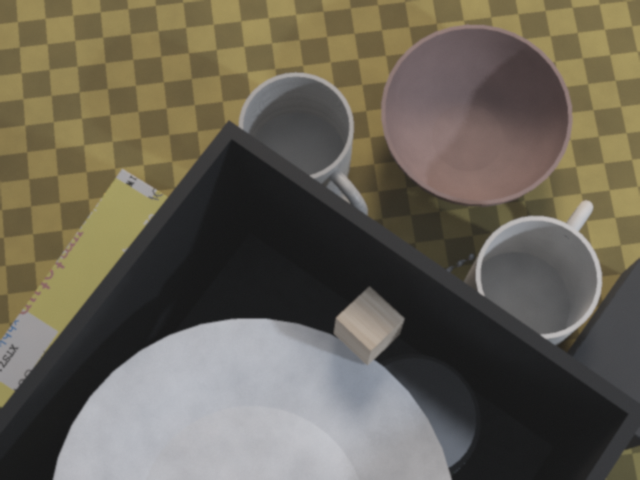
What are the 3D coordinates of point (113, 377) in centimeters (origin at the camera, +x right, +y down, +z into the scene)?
(-12.5, 8.3, 71.6)

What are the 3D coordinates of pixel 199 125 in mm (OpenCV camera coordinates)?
(-97, -92, 950)

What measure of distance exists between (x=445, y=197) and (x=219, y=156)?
8.74 inches

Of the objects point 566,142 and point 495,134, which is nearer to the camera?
point 566,142

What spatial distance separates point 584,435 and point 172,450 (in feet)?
0.89

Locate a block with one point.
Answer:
(368,325)

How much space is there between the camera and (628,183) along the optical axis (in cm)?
93.9

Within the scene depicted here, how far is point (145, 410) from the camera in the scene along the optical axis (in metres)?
0.72

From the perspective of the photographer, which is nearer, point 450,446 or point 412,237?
point 450,446

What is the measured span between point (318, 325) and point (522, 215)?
0.602 feet

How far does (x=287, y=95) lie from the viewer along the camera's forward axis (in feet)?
2.99

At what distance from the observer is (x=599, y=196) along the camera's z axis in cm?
93.6

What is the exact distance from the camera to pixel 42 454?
78.0cm

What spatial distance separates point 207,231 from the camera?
0.80 meters

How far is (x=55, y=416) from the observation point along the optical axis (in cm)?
75.0

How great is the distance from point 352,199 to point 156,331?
0.17 meters

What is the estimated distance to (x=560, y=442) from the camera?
855 mm

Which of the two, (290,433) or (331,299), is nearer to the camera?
(290,433)
